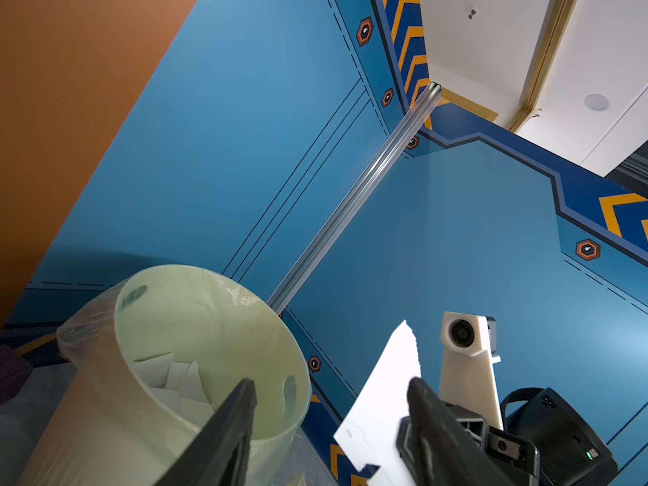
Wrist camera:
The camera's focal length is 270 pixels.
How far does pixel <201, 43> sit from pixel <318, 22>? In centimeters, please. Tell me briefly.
20.1 centimetres or so.

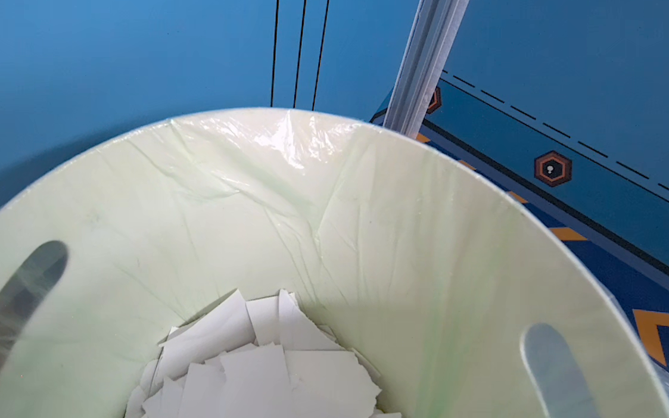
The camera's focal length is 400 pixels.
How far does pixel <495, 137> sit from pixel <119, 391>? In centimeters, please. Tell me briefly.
56.3 centimetres or so.

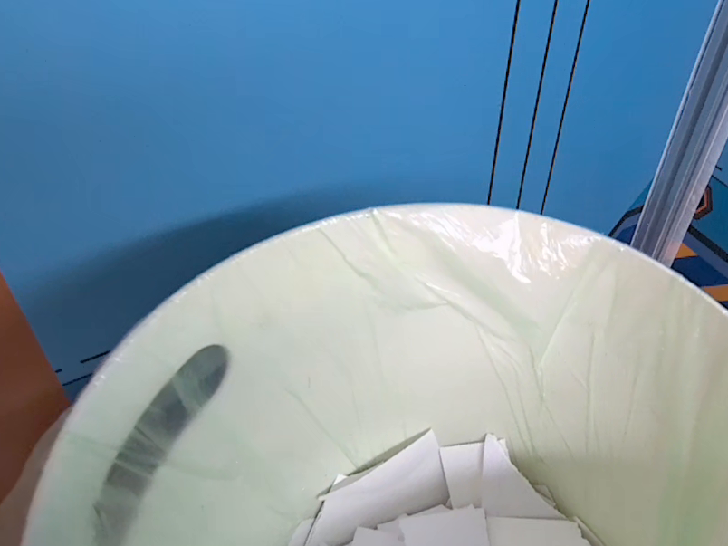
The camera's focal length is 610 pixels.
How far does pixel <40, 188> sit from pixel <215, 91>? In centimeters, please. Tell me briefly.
9.2 centimetres or so.

